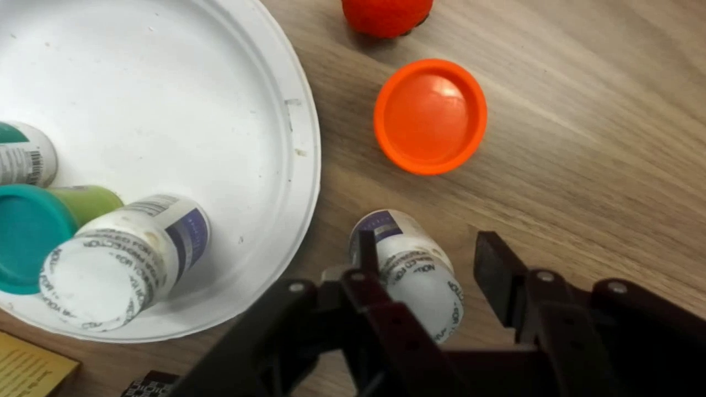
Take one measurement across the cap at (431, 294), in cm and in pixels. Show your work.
Physical size ≈ 3.5 cm
Edges: (401, 263), (459, 322)
Size in the image = √((459 − 401)² + (322 − 263)²) = 83 px
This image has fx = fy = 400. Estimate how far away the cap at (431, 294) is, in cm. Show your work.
Depth = focal length × physical size ÷ size in the image = 400 × 3.5 ÷ 83 = 16.9 cm
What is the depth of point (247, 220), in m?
0.240
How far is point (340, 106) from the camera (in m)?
0.232
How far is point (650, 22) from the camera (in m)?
0.231
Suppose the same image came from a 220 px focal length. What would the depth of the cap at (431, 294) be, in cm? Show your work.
Depth = focal length × physical size ÷ size in the image = 220 × 3.5 ÷ 83 = 9.3 cm
